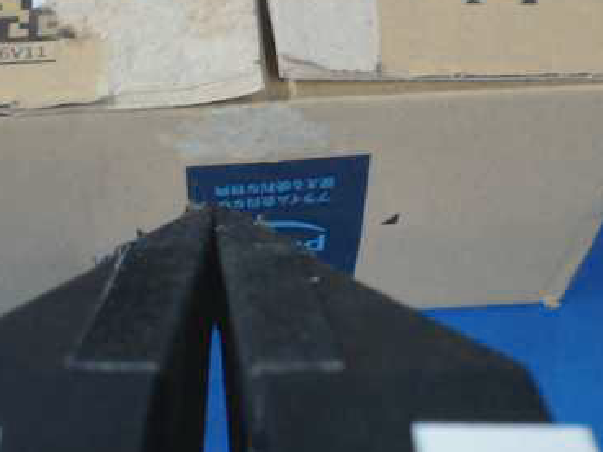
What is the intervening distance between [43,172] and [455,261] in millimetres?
128

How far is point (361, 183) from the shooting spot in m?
0.289

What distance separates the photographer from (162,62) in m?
0.263

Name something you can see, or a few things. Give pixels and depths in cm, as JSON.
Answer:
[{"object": "box", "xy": [260, 54], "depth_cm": 26.7}]

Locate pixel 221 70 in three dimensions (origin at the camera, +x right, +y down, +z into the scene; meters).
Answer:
(-0.020, -0.039, 0.262)

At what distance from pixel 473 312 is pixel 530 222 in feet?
0.153

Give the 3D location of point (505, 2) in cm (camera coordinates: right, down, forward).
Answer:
(5.4, -6.0, 28.5)

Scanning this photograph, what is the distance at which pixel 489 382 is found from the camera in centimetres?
8.1

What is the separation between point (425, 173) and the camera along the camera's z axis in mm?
289

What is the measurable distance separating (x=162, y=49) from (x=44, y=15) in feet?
0.112

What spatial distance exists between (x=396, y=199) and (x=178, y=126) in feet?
0.225

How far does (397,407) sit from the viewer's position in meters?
0.078

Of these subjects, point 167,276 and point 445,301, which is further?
point 445,301

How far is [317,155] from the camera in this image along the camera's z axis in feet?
0.911

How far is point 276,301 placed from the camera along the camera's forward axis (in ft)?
0.332

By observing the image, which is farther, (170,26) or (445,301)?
(445,301)

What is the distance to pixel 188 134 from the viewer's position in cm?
26.5

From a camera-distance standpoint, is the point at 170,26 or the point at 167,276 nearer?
the point at 167,276
